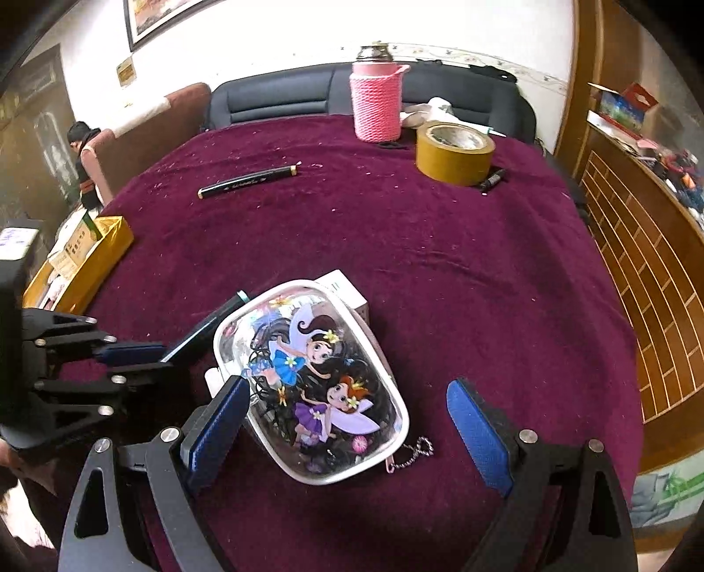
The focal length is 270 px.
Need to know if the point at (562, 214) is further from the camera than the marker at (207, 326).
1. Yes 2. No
1
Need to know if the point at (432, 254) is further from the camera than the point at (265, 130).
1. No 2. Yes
1
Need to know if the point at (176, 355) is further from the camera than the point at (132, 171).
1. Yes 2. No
2
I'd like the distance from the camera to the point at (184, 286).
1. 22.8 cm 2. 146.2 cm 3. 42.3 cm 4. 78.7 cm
1
